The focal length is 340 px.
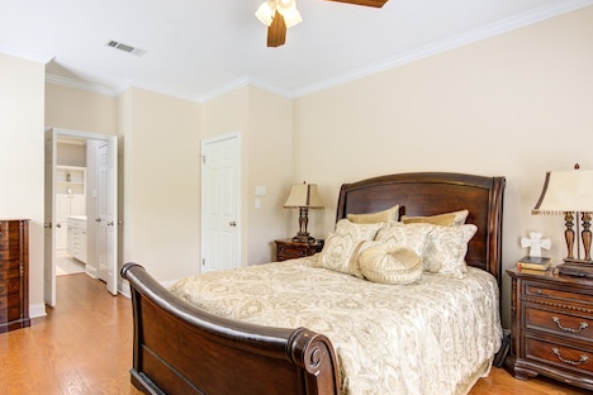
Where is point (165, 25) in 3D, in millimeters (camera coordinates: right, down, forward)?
(-1123, -1460, 2850)

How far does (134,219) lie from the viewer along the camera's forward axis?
162 inches

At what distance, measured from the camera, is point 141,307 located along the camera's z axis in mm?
2049

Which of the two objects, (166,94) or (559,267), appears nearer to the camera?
(559,267)

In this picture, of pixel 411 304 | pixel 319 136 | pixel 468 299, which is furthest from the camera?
pixel 319 136

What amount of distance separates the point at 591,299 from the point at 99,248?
5499 mm

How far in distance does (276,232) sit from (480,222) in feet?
7.63

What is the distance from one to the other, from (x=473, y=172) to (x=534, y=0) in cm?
132

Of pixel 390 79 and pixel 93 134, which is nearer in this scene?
pixel 390 79

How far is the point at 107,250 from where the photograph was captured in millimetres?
4642

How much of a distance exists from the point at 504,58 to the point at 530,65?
0.20 m

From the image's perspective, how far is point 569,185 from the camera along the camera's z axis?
2226 millimetres

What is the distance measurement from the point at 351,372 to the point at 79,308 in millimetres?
3652

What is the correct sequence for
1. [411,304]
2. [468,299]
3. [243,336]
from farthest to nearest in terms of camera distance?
[468,299]
[411,304]
[243,336]

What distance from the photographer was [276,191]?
430 centimetres

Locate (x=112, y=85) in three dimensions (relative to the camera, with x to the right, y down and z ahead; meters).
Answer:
(-2.40, -1.45, 4.29)

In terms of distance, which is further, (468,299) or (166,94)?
(166,94)

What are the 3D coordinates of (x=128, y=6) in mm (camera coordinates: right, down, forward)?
(-1297, -1466, 2565)

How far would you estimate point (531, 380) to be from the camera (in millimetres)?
2325

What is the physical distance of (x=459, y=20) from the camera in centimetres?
284

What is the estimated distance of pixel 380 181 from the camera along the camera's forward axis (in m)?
3.43

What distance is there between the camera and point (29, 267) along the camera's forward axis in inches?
129

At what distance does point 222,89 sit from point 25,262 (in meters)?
2.88
